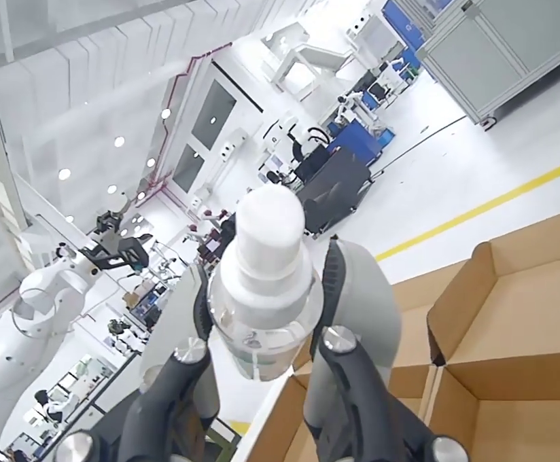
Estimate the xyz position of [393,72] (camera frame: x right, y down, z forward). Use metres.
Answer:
(2.083, -2.962, 6.446)

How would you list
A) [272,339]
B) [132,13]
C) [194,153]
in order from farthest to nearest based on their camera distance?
1. [194,153]
2. [132,13]
3. [272,339]

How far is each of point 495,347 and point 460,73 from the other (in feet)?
9.060

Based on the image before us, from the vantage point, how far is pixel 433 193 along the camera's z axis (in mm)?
2568

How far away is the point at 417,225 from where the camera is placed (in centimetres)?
235.1

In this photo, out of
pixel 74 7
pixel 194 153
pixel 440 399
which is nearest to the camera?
pixel 440 399

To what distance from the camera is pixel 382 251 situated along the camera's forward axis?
2499 mm

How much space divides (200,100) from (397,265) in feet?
18.426

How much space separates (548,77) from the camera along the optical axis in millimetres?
2453

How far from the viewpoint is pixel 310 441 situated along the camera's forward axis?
0.515 meters

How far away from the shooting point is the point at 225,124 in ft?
21.296

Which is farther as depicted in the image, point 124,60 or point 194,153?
point 194,153

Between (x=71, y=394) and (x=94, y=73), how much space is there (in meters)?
4.963

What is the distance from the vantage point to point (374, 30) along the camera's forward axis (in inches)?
232.04

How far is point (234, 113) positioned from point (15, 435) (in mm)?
6563

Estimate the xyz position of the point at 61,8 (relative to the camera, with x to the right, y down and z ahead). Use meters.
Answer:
(-2.031, -2.063, 3.049)

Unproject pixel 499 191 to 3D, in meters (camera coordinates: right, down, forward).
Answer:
(1.218, -0.222, 1.854)

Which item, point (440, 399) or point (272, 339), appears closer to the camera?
point (272, 339)

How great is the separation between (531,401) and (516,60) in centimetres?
274.5

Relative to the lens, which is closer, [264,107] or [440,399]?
[440,399]

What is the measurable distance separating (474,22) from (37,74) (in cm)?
363.2

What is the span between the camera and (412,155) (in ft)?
12.364

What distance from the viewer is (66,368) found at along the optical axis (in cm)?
537.7
